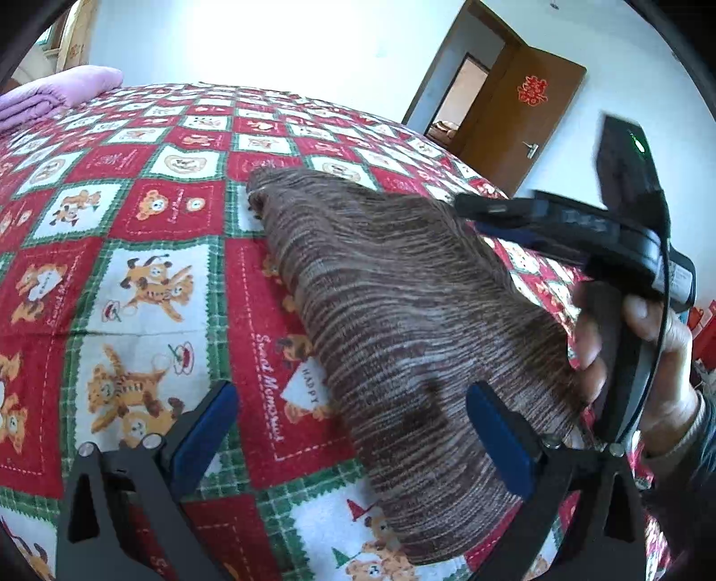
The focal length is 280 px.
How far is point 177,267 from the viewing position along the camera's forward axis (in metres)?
0.15

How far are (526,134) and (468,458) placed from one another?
261.4 cm

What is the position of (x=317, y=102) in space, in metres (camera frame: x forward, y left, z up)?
(0.809, 0.120, 0.750)

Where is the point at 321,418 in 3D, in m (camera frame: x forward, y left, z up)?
(0.122, 0.013, -0.054)

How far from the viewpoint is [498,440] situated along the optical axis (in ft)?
0.25

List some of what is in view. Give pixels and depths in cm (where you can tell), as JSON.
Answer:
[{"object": "brown door", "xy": [528, 116], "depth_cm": 156.1}, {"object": "folded lilac blanket", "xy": [54, 94]}]

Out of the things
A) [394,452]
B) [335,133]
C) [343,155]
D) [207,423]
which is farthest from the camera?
[335,133]

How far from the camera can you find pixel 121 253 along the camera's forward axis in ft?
0.43

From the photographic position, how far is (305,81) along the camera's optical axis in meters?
1.42

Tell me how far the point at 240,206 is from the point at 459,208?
174 millimetres

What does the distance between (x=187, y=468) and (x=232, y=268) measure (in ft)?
0.42

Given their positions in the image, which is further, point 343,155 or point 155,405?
point 343,155

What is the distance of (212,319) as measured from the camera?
13.5 cm

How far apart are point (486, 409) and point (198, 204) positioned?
9.52 inches

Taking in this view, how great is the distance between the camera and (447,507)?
0.09 m

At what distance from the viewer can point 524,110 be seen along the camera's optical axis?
1572mm

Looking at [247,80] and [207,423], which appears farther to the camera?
[247,80]

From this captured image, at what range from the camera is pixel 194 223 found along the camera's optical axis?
0.18 metres
